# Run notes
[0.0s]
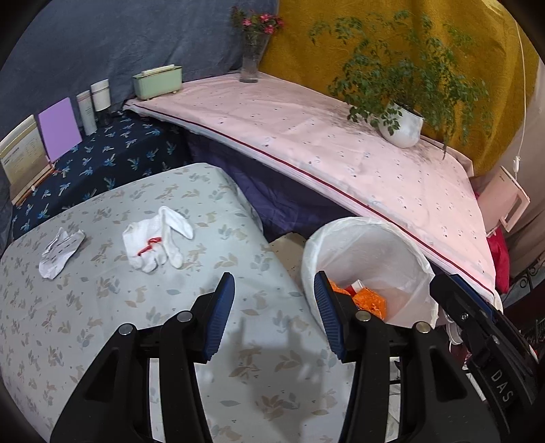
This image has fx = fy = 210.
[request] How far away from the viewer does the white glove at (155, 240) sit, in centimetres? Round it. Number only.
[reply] 26
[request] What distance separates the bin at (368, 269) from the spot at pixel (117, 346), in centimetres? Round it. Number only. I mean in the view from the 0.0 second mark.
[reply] 47
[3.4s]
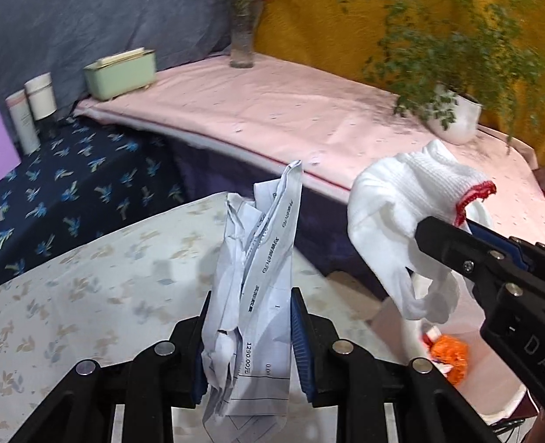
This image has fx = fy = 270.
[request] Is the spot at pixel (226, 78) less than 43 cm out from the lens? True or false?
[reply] false
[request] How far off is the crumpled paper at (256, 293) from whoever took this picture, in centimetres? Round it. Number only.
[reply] 9
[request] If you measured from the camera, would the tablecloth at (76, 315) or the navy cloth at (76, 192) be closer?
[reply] tablecloth
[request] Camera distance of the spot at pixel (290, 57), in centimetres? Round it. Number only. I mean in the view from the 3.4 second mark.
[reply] 97
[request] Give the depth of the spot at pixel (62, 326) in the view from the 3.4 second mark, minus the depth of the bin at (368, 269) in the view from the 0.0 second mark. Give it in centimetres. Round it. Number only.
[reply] -21
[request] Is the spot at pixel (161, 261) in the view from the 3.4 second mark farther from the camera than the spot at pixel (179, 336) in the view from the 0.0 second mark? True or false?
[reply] true
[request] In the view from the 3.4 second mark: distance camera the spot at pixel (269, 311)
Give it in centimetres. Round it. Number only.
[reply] 9
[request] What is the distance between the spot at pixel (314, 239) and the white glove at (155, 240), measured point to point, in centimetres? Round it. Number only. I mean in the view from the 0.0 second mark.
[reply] 23
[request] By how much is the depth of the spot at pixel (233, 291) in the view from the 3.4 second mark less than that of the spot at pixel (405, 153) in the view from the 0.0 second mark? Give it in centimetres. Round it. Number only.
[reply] 48
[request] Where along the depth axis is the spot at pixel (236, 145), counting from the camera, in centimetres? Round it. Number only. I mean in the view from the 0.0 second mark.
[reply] 45
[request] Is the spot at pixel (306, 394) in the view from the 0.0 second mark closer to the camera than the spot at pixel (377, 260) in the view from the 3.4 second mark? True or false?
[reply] false
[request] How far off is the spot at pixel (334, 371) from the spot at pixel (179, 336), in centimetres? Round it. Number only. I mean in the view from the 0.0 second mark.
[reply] 22
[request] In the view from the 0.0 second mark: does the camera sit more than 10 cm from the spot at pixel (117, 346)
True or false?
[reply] false
